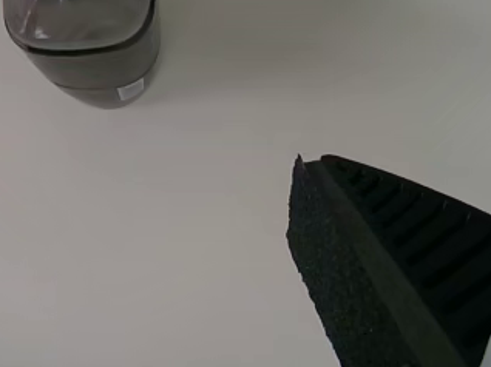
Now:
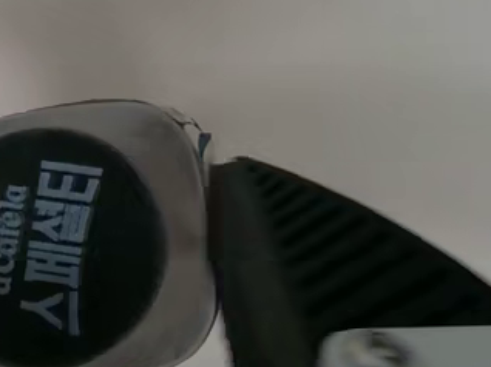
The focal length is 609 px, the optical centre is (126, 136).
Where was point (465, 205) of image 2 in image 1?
[365, 65]
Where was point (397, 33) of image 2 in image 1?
out of view
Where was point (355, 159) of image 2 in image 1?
[289, 27]
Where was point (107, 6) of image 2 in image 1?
out of view
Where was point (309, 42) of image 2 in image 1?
out of view
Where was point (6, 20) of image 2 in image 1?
out of view
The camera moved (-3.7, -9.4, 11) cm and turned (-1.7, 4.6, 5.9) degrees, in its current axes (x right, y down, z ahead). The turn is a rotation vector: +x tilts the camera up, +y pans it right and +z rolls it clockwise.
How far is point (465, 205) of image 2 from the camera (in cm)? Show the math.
In image 1: (365, 65)
Lens distortion: small
Without the rotation = (365, 65) rotated by (1.7, -4.6, -5.9) degrees = (302, 28)
Parallax in y = 28 - 205 = -177 px
Pixels from centre = 28 - 136 = -108 px
Depth = (focal length * move down - pixels from centre * move ahead) / parallax = (609 * (-9.4) - (-108) * 11) / (-177) = (-5724.6 - (-1188)) / (-177) = -4536.6 / (-177) = 25.6 cm
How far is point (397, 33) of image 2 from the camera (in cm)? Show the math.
In image 1: out of view, so can't triangulate
Depth ~ 26.6 cm
